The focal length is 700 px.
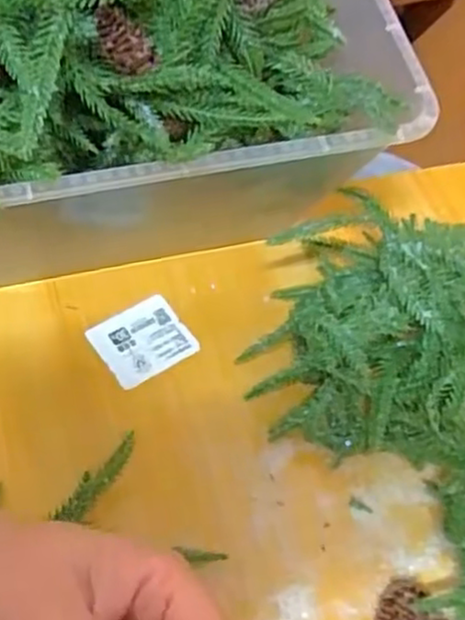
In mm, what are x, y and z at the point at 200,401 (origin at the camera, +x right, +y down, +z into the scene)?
(-21, 57, 429)

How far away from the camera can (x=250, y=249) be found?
498mm

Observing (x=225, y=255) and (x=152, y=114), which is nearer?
(x=152, y=114)

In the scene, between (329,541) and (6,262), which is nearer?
(329,541)

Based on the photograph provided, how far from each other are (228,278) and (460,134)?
43.9 centimetres

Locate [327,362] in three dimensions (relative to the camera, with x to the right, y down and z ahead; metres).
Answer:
(0.052, 0.030, 0.406)

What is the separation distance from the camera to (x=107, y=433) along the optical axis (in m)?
0.41

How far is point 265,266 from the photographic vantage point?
0.50m

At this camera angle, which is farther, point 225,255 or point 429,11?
point 429,11

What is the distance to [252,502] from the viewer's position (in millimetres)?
400

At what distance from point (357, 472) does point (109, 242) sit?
212 millimetres

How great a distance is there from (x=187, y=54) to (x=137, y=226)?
0.14 meters

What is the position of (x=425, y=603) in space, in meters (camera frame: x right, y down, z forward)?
(0.094, 0.147, 0.359)

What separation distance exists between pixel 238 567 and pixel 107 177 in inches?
8.53

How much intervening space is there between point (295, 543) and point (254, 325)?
0.468ft

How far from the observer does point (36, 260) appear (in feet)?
1.47

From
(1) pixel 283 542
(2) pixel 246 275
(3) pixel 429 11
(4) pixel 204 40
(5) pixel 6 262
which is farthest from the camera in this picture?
(3) pixel 429 11

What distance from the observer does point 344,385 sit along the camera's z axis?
407 millimetres

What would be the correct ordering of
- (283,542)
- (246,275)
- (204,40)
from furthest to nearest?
(246,275) → (283,542) → (204,40)

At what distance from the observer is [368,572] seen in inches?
15.42

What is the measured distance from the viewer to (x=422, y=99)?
400 millimetres

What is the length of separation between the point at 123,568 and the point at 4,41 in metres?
0.23

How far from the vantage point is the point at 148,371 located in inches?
17.08
